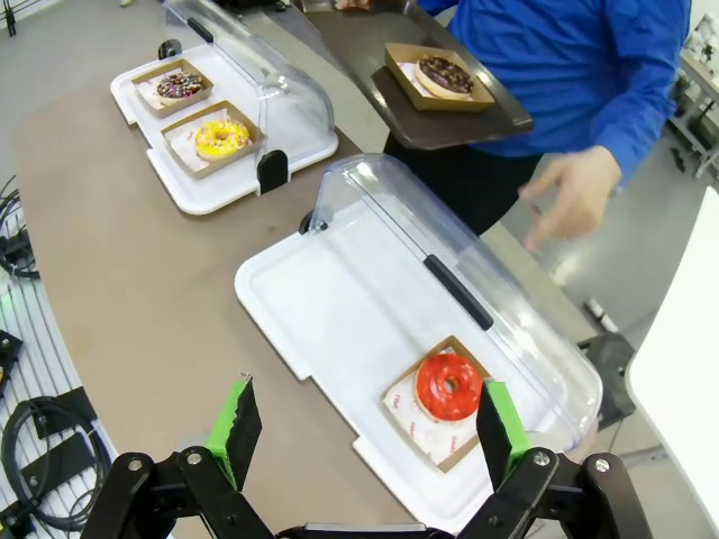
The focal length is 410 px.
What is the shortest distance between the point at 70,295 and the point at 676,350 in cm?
117.7

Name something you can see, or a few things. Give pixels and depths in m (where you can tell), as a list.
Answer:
- raised lid (371, 209)
- red donut (449, 386): 0.517 m

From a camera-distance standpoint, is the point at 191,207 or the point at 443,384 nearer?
the point at 443,384

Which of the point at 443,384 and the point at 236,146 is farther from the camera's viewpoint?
the point at 236,146

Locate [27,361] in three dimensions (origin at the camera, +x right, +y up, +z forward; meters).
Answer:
(-0.604, -0.150, 0.550)

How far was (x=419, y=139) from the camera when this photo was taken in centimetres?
46.5

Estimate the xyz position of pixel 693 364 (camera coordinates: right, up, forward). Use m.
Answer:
(0.786, -0.203, 0.713)

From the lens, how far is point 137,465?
0.085 meters

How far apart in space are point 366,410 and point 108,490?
45.4cm

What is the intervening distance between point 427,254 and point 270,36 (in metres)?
2.558

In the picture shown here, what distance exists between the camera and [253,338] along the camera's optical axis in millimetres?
527

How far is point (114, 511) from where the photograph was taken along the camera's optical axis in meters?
0.068

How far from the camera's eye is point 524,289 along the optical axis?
1.455ft

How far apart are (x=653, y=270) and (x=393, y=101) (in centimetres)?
236.3

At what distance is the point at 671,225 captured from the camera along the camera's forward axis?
2.332 m

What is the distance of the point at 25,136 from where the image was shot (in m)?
0.596

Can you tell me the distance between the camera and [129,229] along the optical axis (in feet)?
1.835

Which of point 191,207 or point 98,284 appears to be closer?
point 98,284
